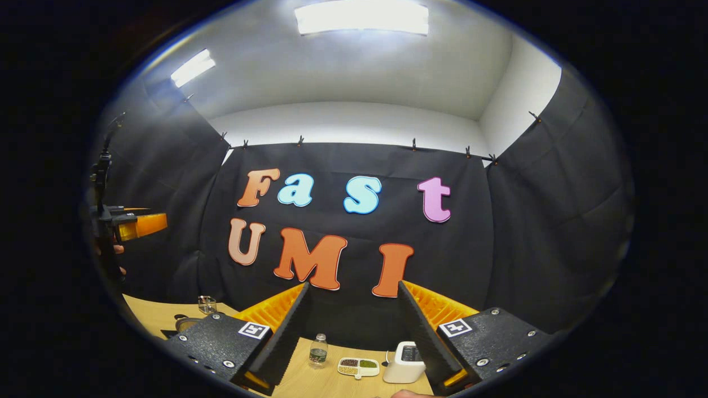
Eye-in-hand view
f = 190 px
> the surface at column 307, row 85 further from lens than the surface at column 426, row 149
Yep
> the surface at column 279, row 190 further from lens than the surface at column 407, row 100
Nope
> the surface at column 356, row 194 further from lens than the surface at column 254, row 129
Nope
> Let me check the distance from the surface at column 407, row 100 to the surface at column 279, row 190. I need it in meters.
~2.4 meters
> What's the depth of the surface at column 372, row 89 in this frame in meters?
~2.1 meters
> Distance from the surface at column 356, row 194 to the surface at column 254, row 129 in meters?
~2.2 meters
